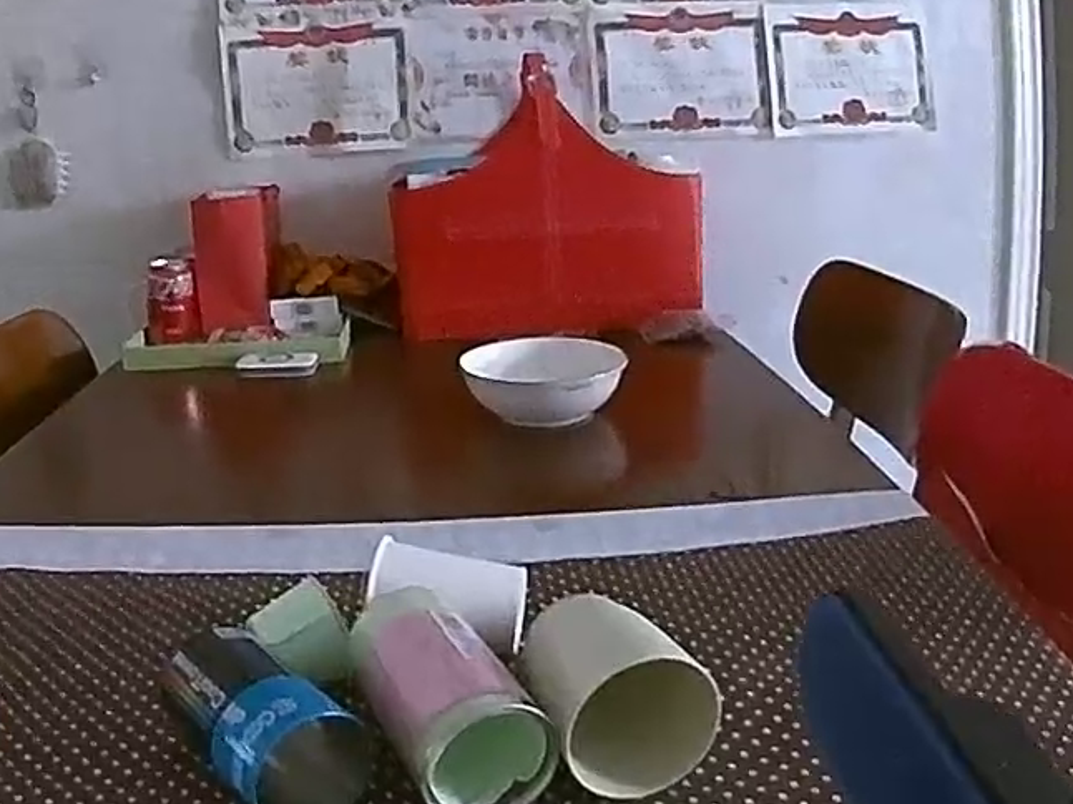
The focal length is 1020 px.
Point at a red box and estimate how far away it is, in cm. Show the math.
Pixel: (548, 261)
Edge pixels: (388, 206), (703, 186)
Span in pixels = √((703 − 388)² + (206 − 186)²) = 316 px
Actual span ≈ 42.7 cm
Depth = focal length × actual span ÷ span in pixels = 1020 × 42.7 ÷ 316 = 137.8 cm
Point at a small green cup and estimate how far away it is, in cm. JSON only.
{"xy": [308, 627], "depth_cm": 55.1}
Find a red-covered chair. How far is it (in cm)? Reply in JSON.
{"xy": [1055, 527], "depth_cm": 68.0}
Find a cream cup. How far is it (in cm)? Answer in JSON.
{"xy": [623, 693], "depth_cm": 48.2}
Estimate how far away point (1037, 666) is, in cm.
50.1
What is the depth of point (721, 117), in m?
1.487
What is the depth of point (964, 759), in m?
0.074
